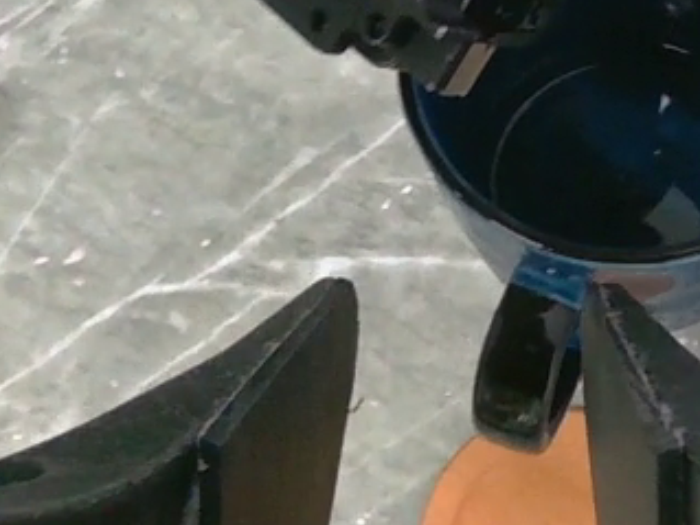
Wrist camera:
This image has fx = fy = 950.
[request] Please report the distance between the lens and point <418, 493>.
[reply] 32.2 centimeters
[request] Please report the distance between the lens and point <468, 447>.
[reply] 31.3 centimeters
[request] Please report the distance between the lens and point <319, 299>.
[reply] 13.9 centimeters
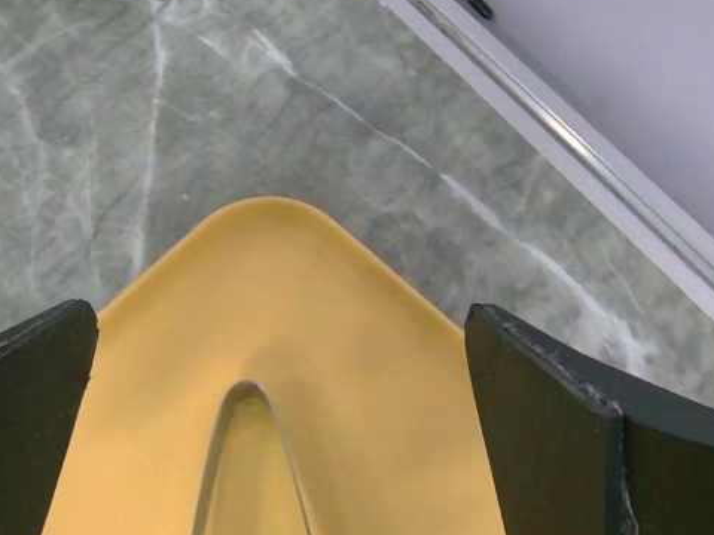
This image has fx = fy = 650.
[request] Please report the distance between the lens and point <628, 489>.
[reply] 8.0 centimeters
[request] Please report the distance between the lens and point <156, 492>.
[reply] 21.6 centimeters
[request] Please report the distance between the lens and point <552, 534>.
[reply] 10.4 centimeters
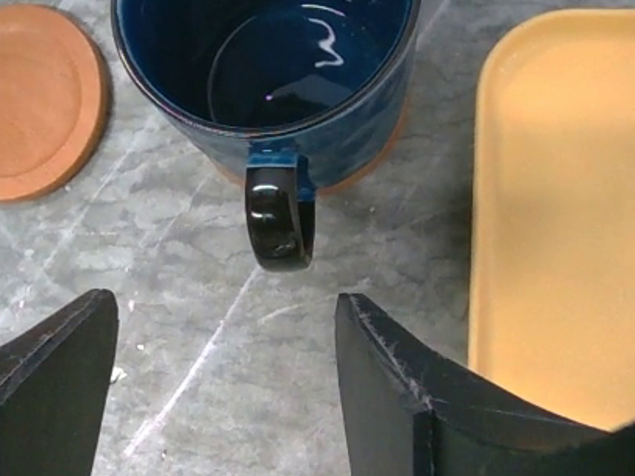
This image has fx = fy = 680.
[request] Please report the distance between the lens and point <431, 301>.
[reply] 26.7 centimeters
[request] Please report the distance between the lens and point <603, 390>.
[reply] 25.6 centimeters
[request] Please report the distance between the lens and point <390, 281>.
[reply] 26.9 centimeters
